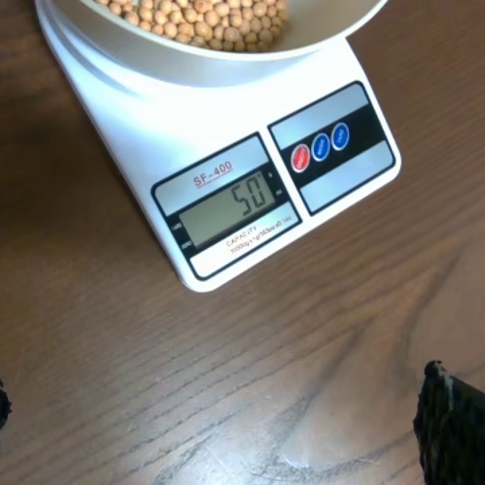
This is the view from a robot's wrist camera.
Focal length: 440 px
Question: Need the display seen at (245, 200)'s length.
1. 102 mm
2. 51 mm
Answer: 2. 51 mm

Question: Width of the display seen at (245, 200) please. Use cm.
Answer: 1.9 cm.

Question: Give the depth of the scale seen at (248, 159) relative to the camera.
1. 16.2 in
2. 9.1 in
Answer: 2. 9.1 in

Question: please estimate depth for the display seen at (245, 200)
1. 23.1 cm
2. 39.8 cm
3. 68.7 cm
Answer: 1. 23.1 cm

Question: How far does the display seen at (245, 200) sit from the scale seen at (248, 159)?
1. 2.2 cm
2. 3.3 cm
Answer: 1. 2.2 cm

